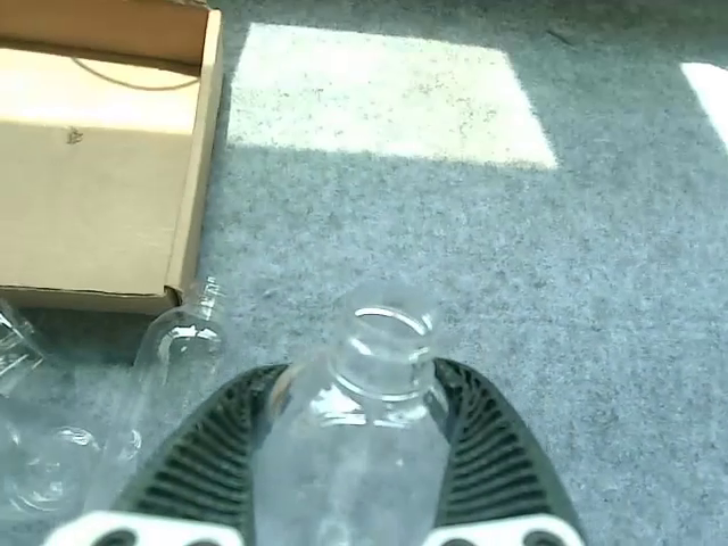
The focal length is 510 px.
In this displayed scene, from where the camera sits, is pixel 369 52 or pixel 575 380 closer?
pixel 575 380

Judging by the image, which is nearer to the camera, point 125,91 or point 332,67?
point 125,91

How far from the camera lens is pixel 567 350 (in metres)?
0.272

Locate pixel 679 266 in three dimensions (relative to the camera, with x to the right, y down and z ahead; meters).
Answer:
(0.180, -0.004, 0.307)

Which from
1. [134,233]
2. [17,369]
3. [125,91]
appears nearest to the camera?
[17,369]

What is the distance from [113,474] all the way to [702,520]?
27.7cm

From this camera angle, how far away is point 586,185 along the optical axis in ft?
1.034

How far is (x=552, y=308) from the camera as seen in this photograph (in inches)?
11.02

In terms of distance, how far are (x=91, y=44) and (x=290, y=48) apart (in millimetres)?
108

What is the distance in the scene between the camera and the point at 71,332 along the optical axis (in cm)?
23.0

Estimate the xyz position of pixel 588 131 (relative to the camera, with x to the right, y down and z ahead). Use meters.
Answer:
(0.137, -0.092, 0.332)

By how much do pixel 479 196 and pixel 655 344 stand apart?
0.417 ft

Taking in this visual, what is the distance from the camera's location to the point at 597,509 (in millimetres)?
246

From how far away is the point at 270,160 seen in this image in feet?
0.918

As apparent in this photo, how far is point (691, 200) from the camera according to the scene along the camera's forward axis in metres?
0.327

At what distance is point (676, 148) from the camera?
34.2 cm

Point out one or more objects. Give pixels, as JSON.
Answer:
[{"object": "clear bottle", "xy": [375, 324]}]
